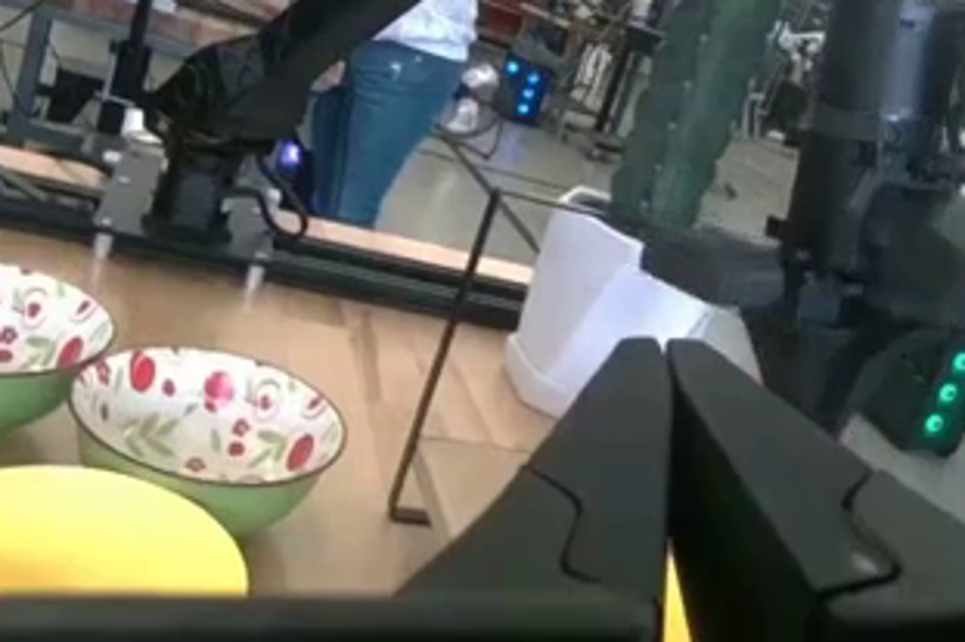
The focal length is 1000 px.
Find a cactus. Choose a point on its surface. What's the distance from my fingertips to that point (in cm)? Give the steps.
Where the fingertips would meet: at (646, 384), depth ≈ 10.9 cm
Cactus: at (709, 60), depth ≈ 62.2 cm
Forward = object depth − fingertip depth = 62.2 − 10.9 = 51.3 cm
Right of the fingertips ≈ 8.9 cm
Down from the fingertips ≈ -11.4 cm
Total distance = √(forward² + right² + down²) = √(51.3² + 8.9² + (-11.4)²) = 53.3 cm
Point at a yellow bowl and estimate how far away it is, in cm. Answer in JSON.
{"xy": [26, 531], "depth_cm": 36.8}
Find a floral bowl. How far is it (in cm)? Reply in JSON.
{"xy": [203, 423], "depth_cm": 48.4}
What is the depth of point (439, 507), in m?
0.523
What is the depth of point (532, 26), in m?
4.210
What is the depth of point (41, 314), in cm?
51.1
